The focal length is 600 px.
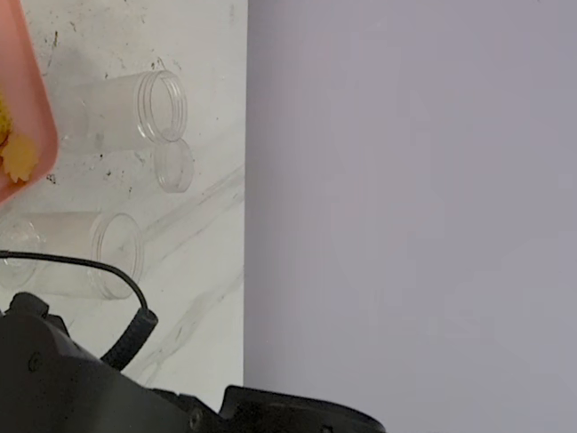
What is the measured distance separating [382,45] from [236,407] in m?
0.777

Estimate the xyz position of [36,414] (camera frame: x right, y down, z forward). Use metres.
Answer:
(-0.077, 0.057, 0.178)

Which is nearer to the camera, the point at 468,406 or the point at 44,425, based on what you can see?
the point at 44,425

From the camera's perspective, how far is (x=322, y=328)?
950 millimetres

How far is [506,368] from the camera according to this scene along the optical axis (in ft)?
2.839

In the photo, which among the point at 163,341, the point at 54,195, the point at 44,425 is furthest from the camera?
the point at 163,341

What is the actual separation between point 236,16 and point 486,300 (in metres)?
0.499

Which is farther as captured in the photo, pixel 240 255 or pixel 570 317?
pixel 240 255

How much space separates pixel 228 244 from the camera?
0.888m

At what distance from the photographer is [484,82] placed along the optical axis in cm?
89.5

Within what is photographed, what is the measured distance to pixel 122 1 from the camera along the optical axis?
65.1cm

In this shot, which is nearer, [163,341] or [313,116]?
[163,341]

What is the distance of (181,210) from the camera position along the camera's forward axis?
30.22 inches

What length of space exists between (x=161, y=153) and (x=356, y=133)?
0.341 meters

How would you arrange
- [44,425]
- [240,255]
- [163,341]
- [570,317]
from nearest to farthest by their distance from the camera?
[44,425], [163,341], [570,317], [240,255]

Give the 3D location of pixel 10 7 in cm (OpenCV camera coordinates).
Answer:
(-24.8, -17.6, 48.5)

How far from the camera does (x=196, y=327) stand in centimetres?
79.9

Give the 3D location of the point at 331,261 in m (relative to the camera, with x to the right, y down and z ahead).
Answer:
(0.052, 0.058, 0.952)

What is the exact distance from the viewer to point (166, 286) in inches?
29.06

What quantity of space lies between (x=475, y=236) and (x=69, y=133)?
0.553 m

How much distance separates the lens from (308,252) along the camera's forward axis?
96.5 centimetres

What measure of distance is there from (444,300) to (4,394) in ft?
2.500

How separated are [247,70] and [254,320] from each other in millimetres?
386
